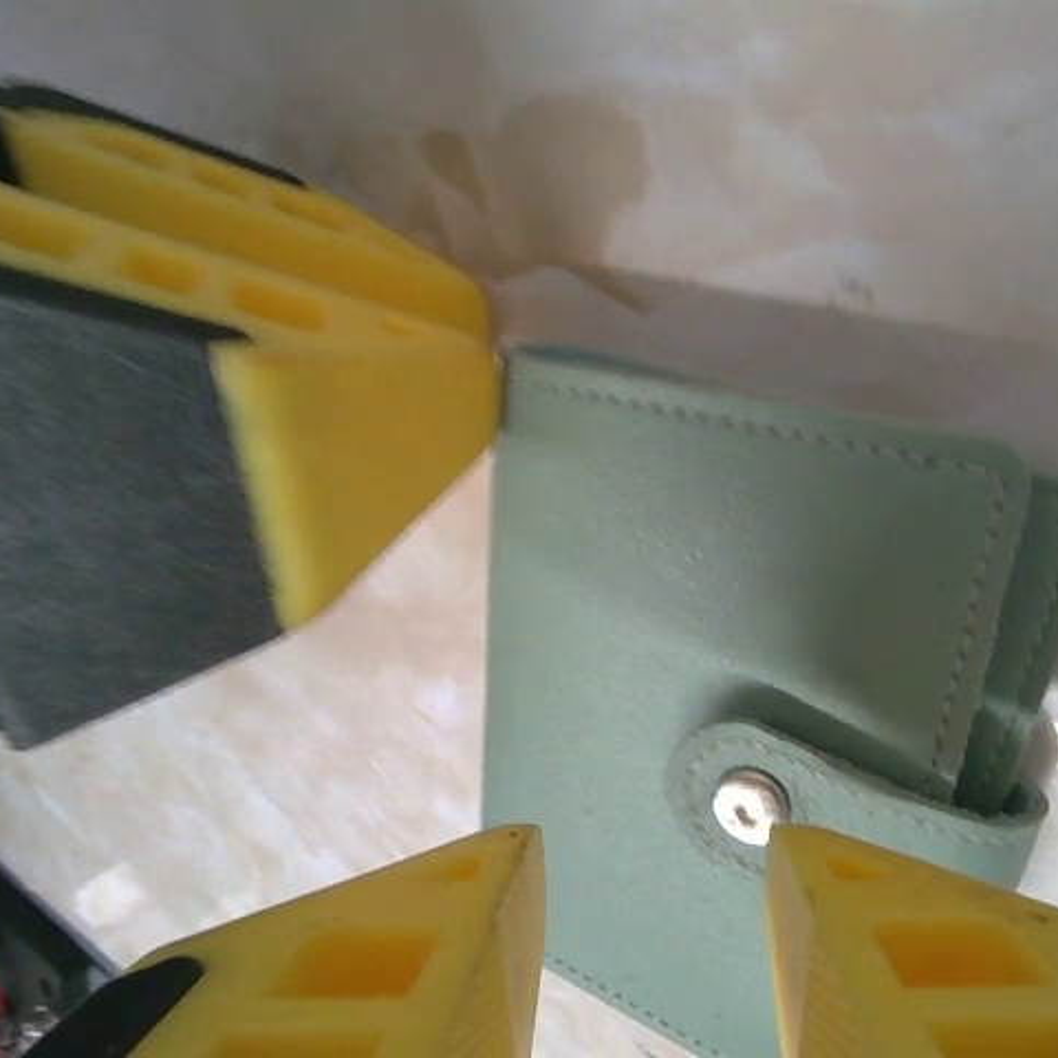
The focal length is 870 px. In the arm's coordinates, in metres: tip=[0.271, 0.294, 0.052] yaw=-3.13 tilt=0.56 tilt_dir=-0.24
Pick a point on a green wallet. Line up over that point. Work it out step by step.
Green wallet: at (770, 611)
Where the gripper would land: (748, 761)
Offset right in the picture ≈ 0.000 m
Offset up in the picture ≈ 0.021 m
Picture right, in the arm's axes = (cos(yaw), sin(yaw)) = (cos(-3.13), sin(-3.13)) = (-1.000, -0.012)
Picture up, in the arm's axes = (-sin(yaw), cos(yaw)) = (0.012, -1.000)
Move = offset right · picture right + offset up · picture up = 0.000 · (-1.000, -0.012) + 0.021 · (0.012, -1.000) = (0.000, -0.021) m
New position = tip + move = (0.271, 0.294) + (0.000, -0.021) = (0.271, 0.273) m
Distance to move = √(0.000² + (-0.021)²) = 0.021 m
Lined up already (within 0.02 m)? 0.021 ≥ 0.02, so no
